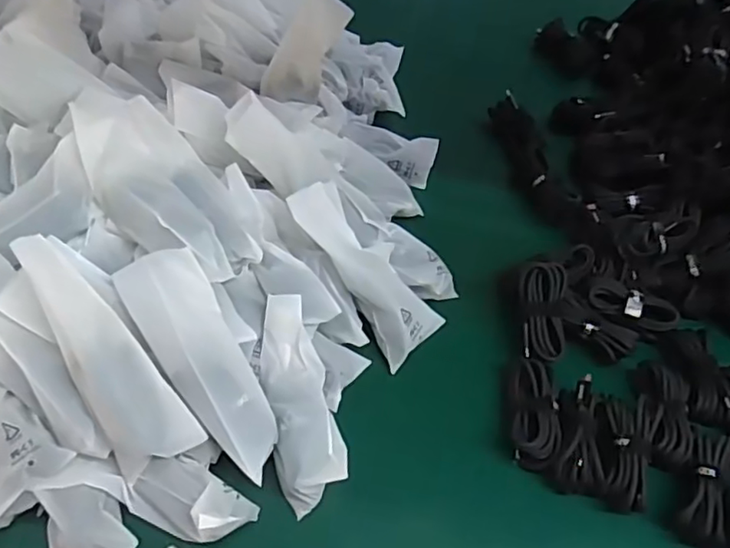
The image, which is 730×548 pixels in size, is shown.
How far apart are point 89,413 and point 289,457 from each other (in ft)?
0.41

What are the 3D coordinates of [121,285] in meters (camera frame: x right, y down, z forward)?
(-0.156, 0.007, 0.387)

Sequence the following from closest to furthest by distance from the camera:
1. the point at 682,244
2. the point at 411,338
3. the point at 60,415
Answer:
the point at 60,415 → the point at 411,338 → the point at 682,244

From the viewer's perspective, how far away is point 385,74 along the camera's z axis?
631 mm

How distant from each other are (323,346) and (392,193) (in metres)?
0.17

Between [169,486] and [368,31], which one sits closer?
[169,486]

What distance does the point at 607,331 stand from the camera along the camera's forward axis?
465 millimetres

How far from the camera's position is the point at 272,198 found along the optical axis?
46.4cm

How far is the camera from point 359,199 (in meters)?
0.48

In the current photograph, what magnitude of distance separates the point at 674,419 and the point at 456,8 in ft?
2.01

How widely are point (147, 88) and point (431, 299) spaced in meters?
0.30

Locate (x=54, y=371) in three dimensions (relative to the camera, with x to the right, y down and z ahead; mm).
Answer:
(-186, 59, 362)

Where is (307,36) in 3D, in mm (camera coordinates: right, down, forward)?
(-47, -195, 496)

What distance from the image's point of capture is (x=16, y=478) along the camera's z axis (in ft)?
1.14

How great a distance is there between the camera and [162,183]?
0.42 m

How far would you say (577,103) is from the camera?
2.074 ft

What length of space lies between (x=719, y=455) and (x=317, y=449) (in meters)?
0.27

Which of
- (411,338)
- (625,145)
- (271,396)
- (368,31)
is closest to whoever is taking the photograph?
(271,396)

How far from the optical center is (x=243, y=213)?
43.0cm

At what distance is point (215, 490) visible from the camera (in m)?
0.36

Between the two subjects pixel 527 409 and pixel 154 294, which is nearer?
pixel 154 294

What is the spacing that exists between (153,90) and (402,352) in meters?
0.30

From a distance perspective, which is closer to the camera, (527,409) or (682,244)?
(527,409)
